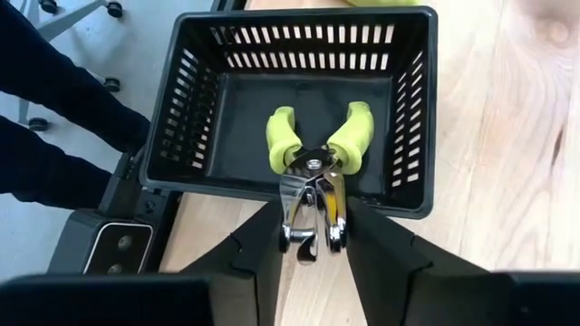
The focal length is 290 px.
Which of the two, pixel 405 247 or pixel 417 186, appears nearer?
pixel 405 247

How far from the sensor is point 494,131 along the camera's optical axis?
18.5cm

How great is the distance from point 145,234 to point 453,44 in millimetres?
247

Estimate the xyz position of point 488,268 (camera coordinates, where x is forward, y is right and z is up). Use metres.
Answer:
(0.172, 0.119, -0.064)

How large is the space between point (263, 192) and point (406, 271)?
9.9 cm

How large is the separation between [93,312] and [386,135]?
18.7cm

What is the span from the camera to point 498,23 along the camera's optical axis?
7.83 inches

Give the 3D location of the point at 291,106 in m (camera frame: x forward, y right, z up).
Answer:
(0.213, 0.002, 0.040)

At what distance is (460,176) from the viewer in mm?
183

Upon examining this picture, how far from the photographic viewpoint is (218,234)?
0.675ft

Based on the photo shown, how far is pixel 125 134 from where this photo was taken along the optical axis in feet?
3.139

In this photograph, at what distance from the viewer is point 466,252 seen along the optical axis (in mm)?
173

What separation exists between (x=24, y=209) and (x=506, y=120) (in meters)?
1.606

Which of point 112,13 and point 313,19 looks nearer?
point 313,19

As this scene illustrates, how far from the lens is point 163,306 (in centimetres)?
3.4

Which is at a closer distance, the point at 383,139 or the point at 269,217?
the point at 269,217

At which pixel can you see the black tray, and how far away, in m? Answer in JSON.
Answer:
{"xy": [181, 109], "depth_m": 0.191}

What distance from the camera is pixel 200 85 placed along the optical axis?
0.207 meters
